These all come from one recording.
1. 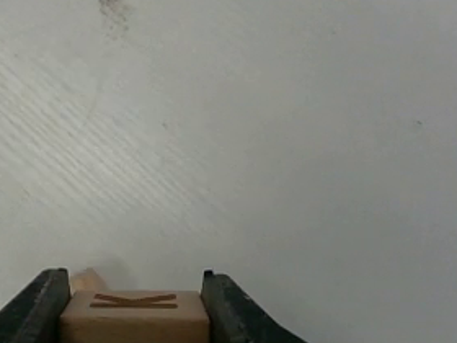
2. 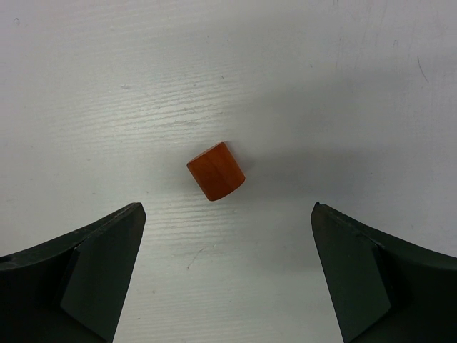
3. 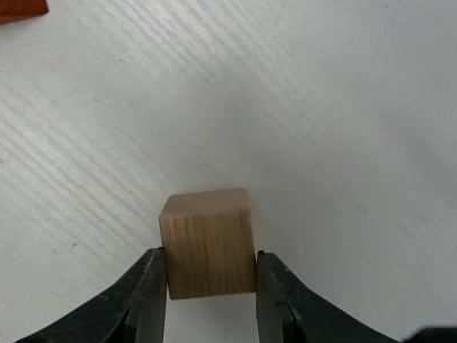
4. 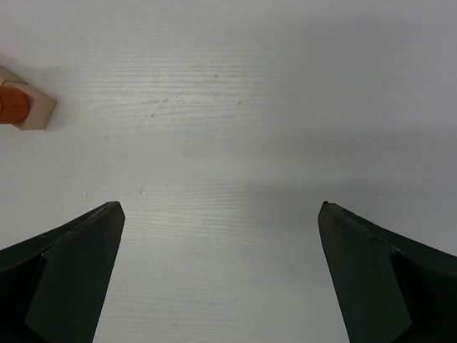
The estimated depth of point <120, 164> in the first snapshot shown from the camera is 269 mm.
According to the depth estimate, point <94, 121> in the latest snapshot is 285 mm from the camera.
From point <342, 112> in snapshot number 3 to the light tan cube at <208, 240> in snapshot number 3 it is 69 mm.
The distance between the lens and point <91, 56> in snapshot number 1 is 271 mm.
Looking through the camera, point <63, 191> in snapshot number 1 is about 264 mm away.
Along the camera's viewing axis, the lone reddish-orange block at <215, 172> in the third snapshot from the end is 176 mm out.
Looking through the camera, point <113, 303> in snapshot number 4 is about 310 mm away.
